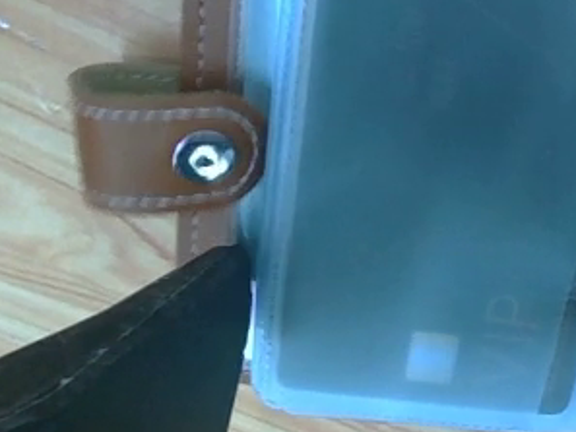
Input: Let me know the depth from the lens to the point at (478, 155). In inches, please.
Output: 5.0 in
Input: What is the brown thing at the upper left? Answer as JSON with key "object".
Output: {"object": "leather strap with a metal snap"}
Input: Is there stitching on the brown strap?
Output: Yes, the brown strap has pale stitching along its edges.
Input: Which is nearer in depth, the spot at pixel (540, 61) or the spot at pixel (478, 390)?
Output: the spot at pixel (540, 61)
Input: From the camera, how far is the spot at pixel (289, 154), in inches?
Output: 5.3 in
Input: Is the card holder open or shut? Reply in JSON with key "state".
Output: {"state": "open"}
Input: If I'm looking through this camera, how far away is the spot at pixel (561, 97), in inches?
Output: 4.7 in
